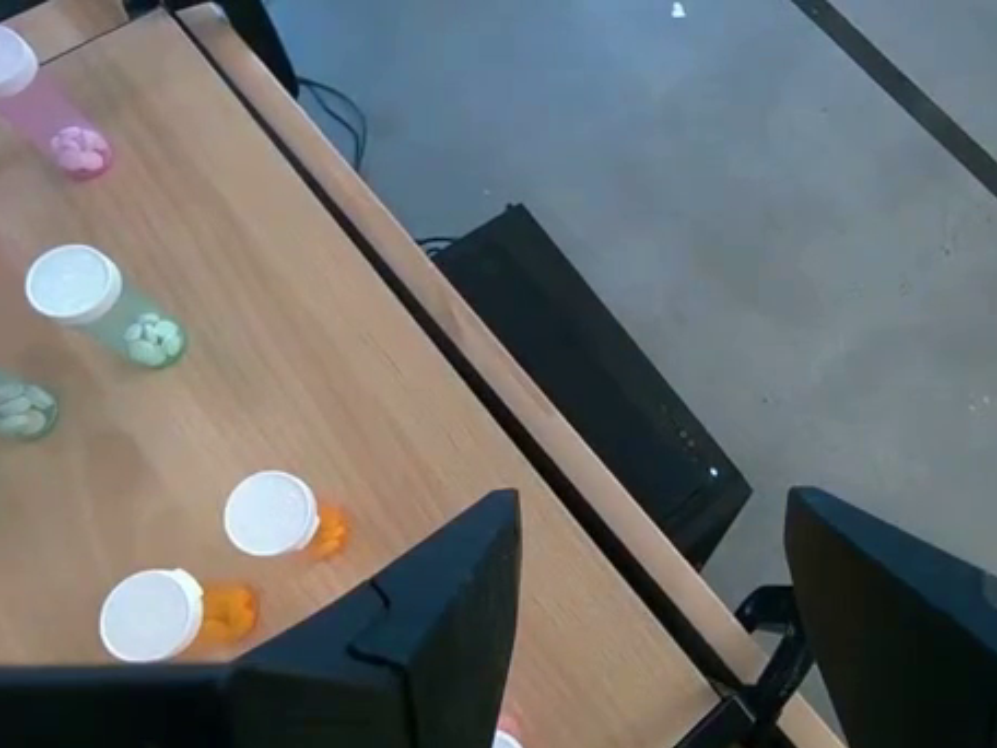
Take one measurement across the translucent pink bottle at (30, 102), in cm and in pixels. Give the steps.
Real size: about 2.2 cm
Edges: (12, 125), (50, 80)
Apparent size = sqrt((50 - 12)^2 + (125 - 80)^2) = 59 px
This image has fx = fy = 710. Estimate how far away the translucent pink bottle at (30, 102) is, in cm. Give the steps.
Depth = focal length * real size / apparent size = 710 * 2.2 / 59 = 26.5 cm
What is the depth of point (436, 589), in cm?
7.1
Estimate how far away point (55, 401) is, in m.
0.281
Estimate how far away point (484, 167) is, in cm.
146.3
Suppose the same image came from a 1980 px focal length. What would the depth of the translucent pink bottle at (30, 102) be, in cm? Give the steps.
Depth = focal length * real size / apparent size = 1980 * 2.2 / 59 = 73.8 cm
